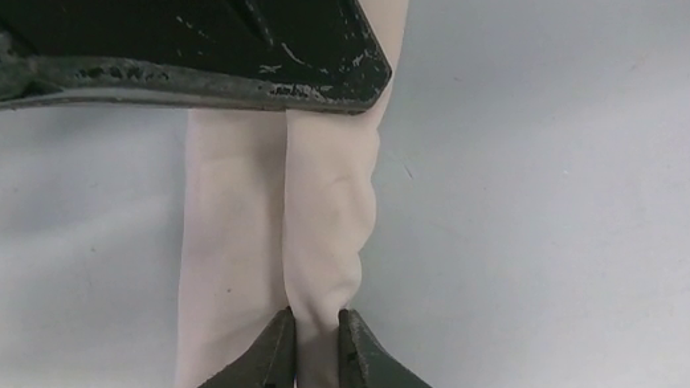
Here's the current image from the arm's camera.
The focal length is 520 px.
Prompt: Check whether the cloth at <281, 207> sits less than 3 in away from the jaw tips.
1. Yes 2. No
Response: 1. Yes

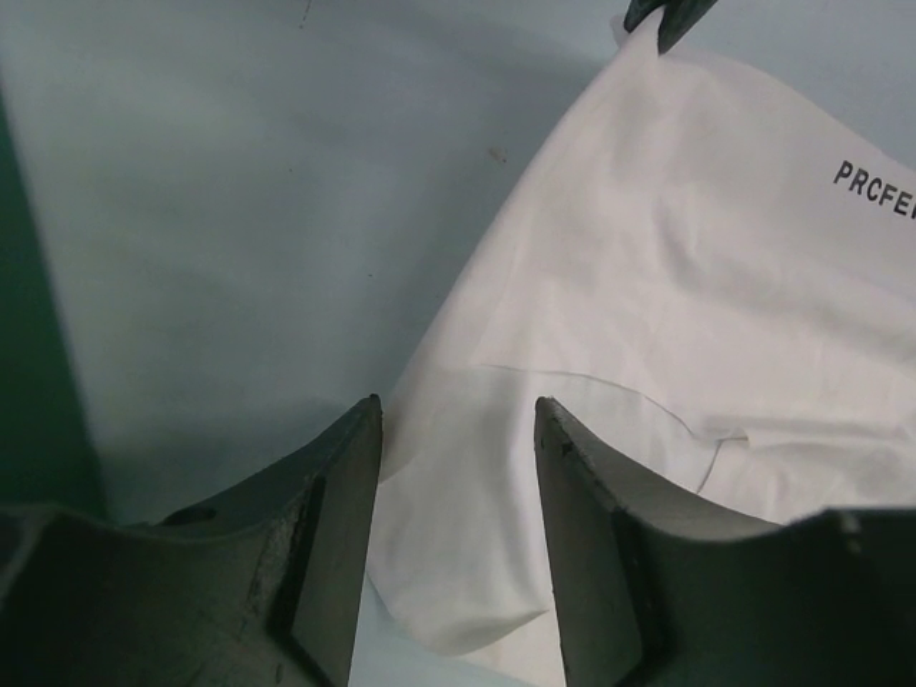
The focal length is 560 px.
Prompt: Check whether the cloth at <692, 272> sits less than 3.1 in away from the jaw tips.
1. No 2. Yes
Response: 1. No

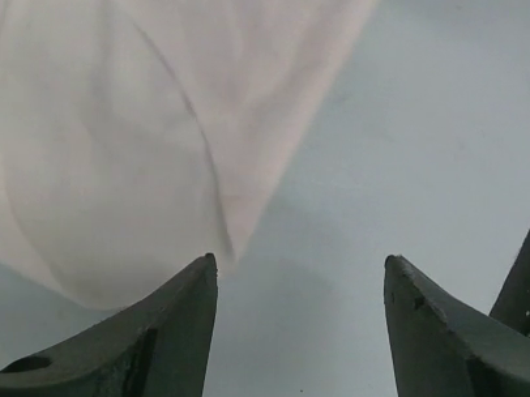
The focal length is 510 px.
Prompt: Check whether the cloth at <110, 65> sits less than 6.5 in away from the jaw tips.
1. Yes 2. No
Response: 1. Yes

